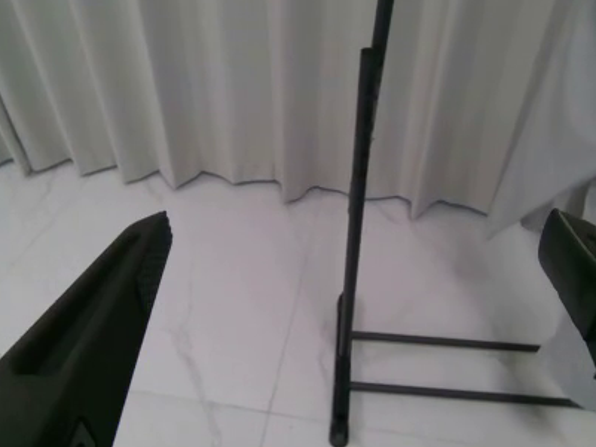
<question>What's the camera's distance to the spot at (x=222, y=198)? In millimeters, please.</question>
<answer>It's roughly 1658 millimeters from the lens.</answer>
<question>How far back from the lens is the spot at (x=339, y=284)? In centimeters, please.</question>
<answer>135.5 centimeters.</answer>
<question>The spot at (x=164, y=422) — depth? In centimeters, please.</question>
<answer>Close to 104.4 centimeters.</answer>
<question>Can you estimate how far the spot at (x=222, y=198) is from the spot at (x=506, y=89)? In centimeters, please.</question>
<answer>It comes to 94.4 centimeters.</answer>
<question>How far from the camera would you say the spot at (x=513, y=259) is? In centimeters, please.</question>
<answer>143.8 centimeters.</answer>
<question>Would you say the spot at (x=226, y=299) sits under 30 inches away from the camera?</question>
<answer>nope</answer>
